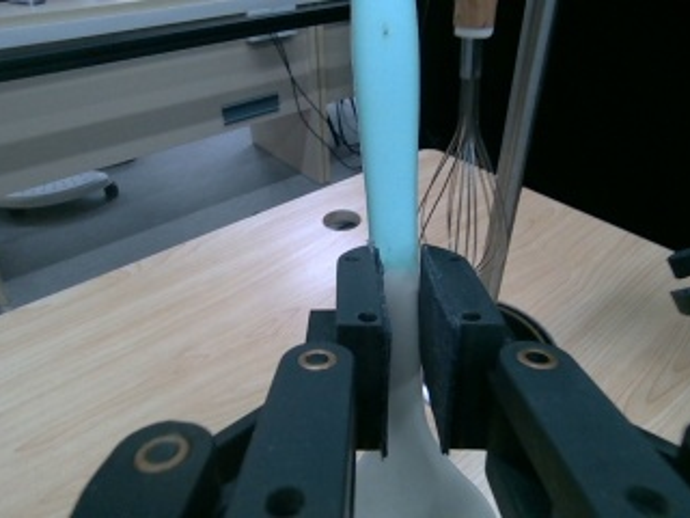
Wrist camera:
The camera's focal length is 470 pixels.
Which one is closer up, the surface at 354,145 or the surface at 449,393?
The surface at 449,393.
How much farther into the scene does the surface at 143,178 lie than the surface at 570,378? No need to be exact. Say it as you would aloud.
One hundred ninety-one centimetres.
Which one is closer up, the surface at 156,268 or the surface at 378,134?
The surface at 378,134.
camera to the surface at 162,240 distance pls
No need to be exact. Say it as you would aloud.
One hundred sixty-one centimetres.
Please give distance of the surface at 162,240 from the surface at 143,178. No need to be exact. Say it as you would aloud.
Fifty-one centimetres.
